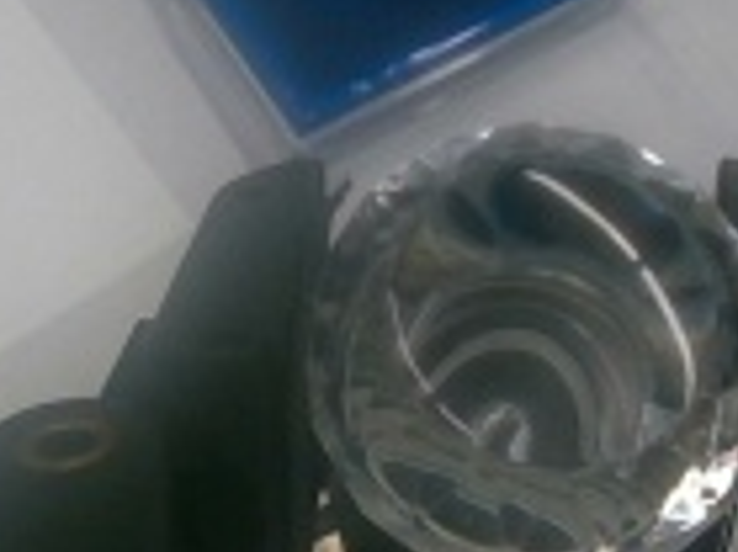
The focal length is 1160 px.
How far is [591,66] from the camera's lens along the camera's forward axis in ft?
0.849

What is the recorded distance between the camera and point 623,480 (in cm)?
8.3

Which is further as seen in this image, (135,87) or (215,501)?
(135,87)

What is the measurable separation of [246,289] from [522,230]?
0.069ft

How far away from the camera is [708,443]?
83 millimetres

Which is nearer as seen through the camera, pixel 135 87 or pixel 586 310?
pixel 586 310

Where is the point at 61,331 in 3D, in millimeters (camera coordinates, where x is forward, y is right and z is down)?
(231, -60, 11)

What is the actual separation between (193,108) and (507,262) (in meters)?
0.176

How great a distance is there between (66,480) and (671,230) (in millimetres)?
46

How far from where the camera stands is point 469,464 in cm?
8.4

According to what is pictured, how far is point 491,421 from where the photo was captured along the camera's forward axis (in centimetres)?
8.7

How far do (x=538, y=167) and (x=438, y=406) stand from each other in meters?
0.019

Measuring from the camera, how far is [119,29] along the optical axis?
26.2cm

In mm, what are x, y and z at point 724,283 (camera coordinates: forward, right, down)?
(84, 26, 1)

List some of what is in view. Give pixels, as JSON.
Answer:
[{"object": "clear round stamp", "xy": [538, 384]}]

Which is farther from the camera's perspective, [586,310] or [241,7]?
[241,7]

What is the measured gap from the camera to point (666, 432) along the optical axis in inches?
3.28

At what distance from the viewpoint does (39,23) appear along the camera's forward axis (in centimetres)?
26.3
